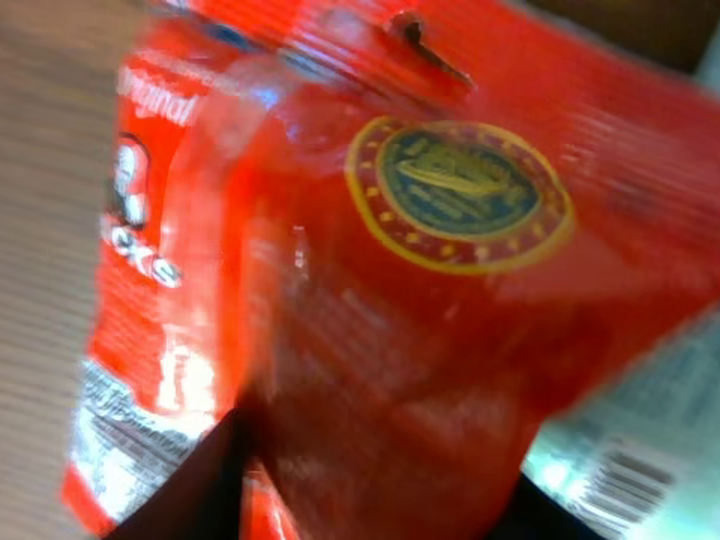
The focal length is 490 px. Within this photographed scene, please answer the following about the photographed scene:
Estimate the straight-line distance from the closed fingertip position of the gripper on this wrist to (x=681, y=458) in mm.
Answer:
68

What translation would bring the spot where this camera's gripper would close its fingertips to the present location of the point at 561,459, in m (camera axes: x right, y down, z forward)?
(0.046, 0.004, 0.005)

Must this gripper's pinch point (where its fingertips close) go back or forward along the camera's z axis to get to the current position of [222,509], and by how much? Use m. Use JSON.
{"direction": "back", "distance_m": 0.028}

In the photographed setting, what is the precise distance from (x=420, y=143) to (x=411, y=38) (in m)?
0.026

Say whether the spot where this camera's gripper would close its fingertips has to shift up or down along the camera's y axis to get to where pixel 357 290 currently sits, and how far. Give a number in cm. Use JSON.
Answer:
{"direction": "up", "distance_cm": 3.1}

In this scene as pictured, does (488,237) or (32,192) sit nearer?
(488,237)

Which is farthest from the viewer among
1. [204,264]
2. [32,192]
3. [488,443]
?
[32,192]

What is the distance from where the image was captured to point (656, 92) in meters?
0.096

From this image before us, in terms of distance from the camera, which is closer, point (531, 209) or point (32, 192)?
point (531, 209)

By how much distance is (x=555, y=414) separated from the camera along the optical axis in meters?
0.097

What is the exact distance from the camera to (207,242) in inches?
3.84

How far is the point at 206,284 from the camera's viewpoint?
99 mm

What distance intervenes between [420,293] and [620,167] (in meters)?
0.049

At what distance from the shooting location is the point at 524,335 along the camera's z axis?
0.291 feet

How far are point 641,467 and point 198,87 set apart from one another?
0.379 ft

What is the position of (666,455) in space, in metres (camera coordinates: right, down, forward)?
(0.059, 0.036, 0.097)

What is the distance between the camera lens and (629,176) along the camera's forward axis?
97 millimetres

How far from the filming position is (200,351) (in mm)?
100

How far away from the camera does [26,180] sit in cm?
12.0

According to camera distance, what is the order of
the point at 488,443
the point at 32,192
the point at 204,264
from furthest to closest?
the point at 32,192
the point at 204,264
the point at 488,443

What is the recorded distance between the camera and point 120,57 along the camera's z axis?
11.2 centimetres

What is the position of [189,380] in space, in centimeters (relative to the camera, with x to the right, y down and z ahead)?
(-3.7, 2.4, 10.3)

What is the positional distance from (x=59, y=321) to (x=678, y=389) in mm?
147

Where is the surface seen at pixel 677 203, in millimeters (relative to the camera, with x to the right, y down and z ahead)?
(60, -13, 95)

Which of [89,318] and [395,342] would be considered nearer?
[395,342]

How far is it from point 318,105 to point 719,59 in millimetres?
73
